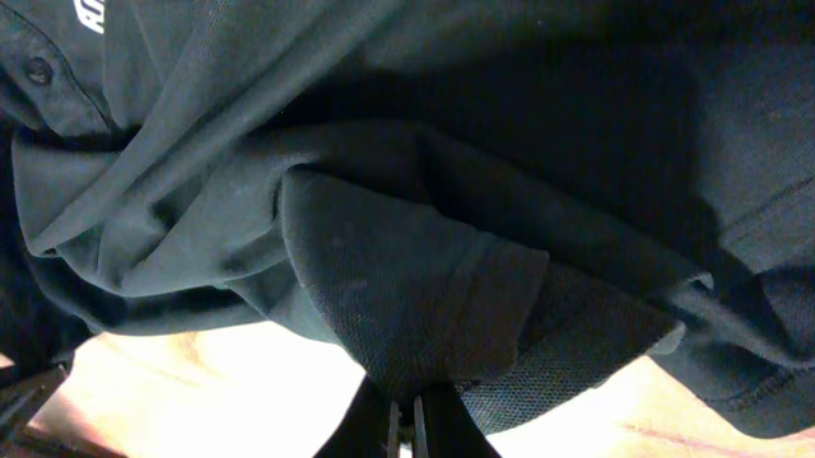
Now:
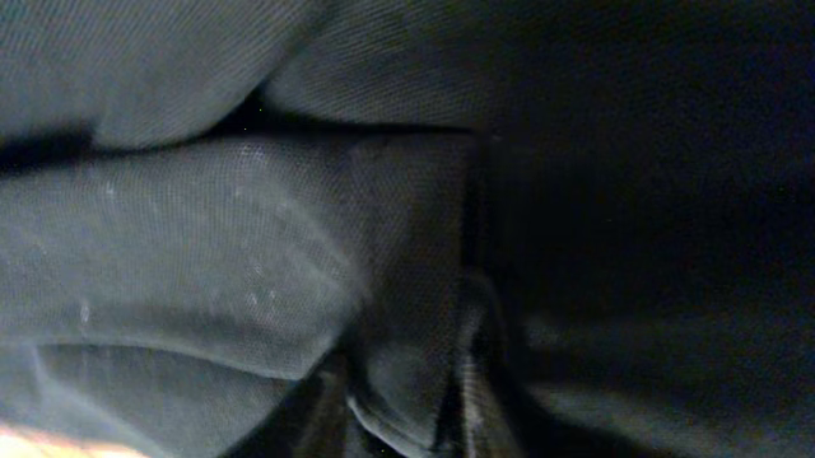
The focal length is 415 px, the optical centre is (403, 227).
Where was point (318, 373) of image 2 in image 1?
on the gripper
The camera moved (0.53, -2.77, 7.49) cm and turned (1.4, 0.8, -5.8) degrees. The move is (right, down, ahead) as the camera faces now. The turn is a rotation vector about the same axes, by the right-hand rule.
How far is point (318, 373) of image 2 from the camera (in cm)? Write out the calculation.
Match in image 1: it moves with the camera, so can't triangulate
Depth by eye ≈ 7.7 cm
